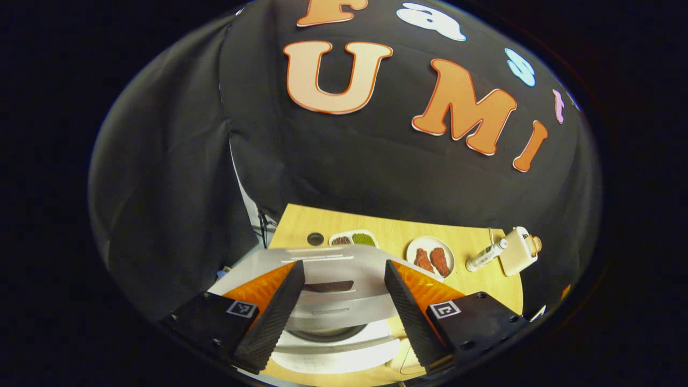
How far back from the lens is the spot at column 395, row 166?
58 cm
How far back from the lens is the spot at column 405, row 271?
12 cm
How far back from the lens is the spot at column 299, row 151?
63 cm
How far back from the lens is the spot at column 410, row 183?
62 cm
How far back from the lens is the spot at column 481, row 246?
55 cm
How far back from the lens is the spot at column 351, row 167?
62 cm
